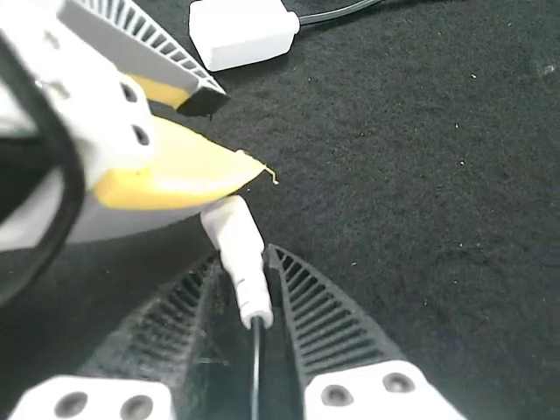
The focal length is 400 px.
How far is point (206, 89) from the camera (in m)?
0.125
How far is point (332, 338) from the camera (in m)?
0.088
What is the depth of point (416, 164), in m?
0.205
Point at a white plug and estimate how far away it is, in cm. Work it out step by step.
Location: (240, 32)
Opposite edges: (190, 35), (293, 35)
Span in pixels = 293 - 190 = 103 px
Actual span ≈ 5.3 cm
Distance = focal length * actual span / span in pixels = 400 * 5.3 / 103 = 20.6 cm
